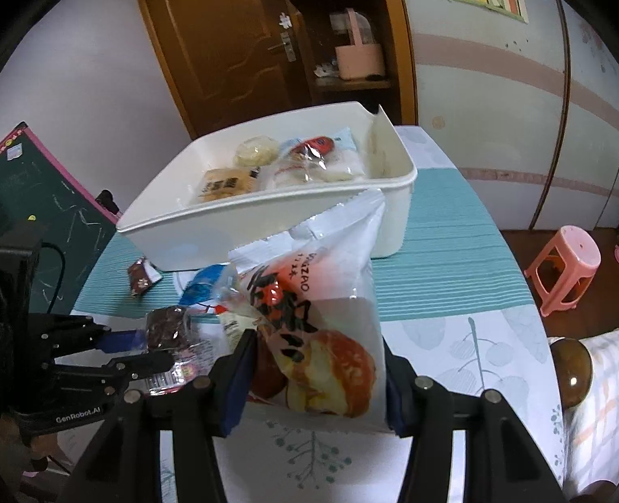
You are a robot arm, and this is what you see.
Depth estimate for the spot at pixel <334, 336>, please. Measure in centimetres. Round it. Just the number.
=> 8
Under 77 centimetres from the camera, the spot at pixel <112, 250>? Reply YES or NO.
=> YES.
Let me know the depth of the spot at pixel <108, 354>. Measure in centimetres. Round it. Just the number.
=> 20
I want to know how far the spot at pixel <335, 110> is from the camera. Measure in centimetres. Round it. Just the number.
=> 33
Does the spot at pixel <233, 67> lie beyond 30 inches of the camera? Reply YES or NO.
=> YES.
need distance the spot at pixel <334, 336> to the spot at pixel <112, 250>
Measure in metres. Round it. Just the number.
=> 0.50
